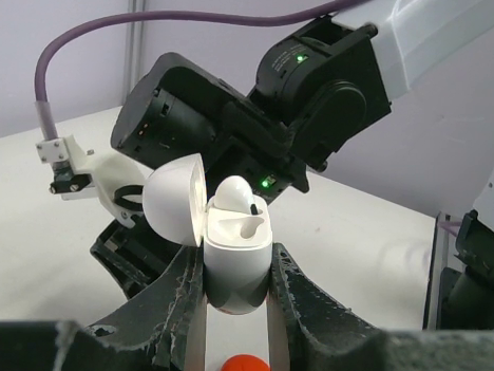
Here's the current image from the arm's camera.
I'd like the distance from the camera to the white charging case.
Approximately 11.9 centimeters.

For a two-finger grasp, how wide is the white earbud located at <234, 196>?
Approximately 1.3 centimeters.

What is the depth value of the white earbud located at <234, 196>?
Approximately 13.5 centimeters.

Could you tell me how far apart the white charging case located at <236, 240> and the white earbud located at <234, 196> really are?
Approximately 2.1 centimeters.

